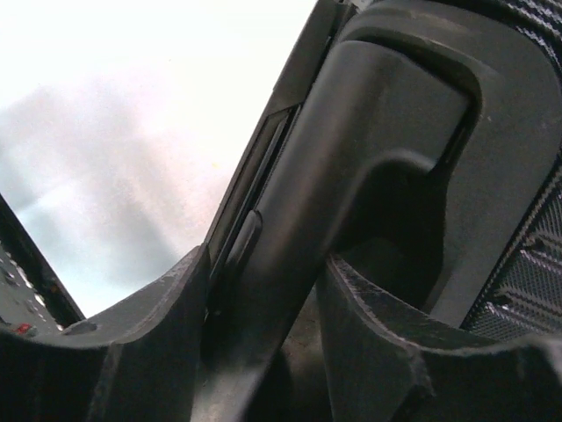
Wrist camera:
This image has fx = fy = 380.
Judging by eye, pixel (383, 161) is 4.6 inches from the camera.
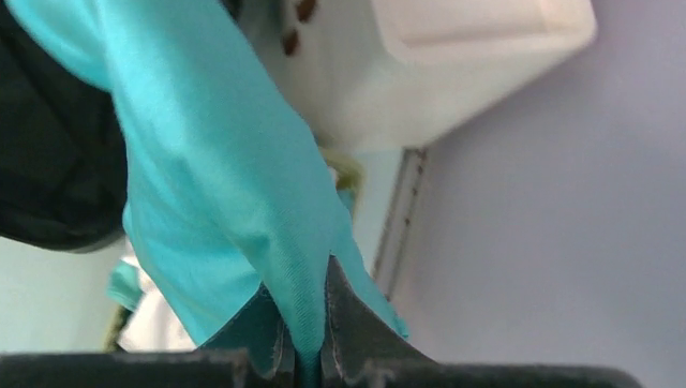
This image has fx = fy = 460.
Judging by eye, pixel (413, 254) is 26.0 inches from the camera.
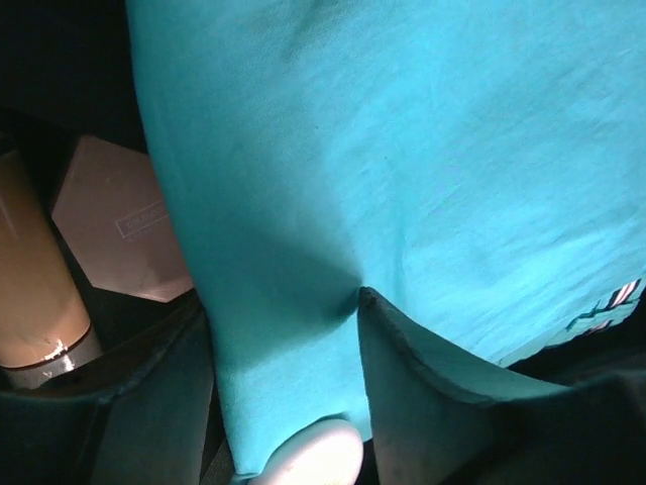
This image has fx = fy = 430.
Judging by eye, pixel (402, 342) is 3.8 inches from the camera.
